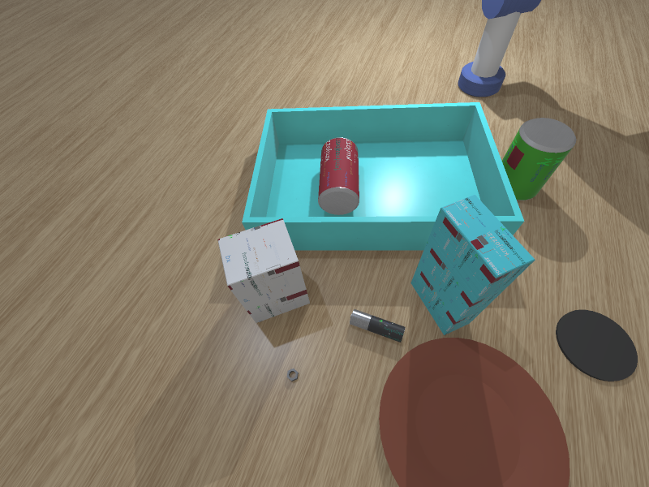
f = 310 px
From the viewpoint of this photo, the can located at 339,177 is 48.0 cm away.
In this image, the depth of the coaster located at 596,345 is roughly 38.7 cm.
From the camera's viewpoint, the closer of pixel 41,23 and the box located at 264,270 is the box located at 264,270.
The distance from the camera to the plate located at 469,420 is 35.3 cm.
